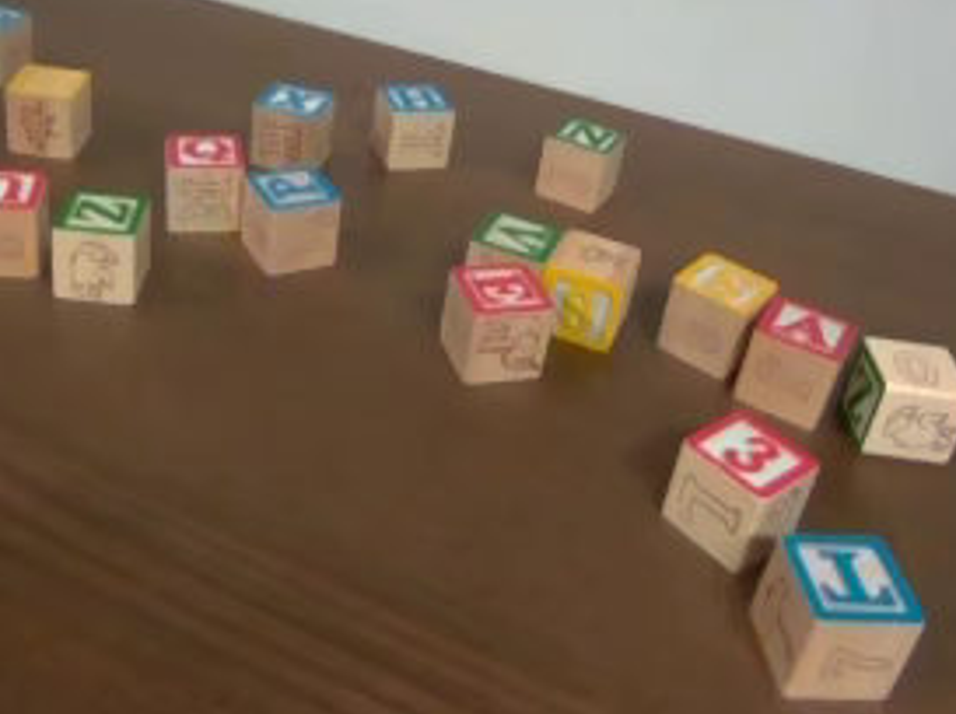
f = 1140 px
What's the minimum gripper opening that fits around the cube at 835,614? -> About 4 cm, judging by the image.
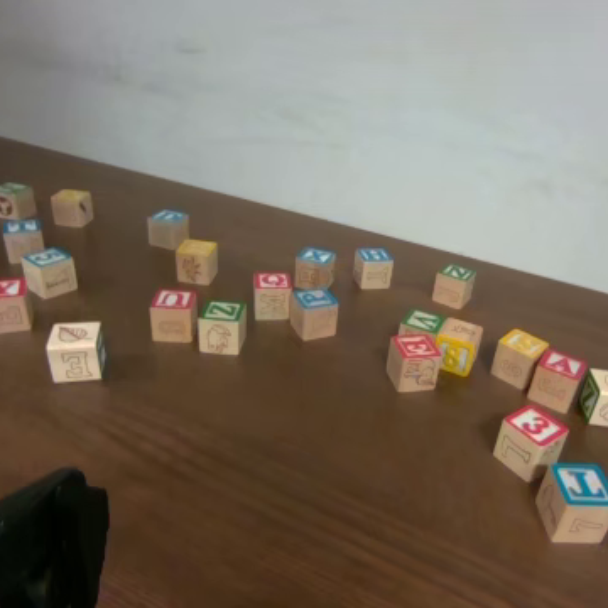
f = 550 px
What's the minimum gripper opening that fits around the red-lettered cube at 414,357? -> About 4 cm, judging by the image.
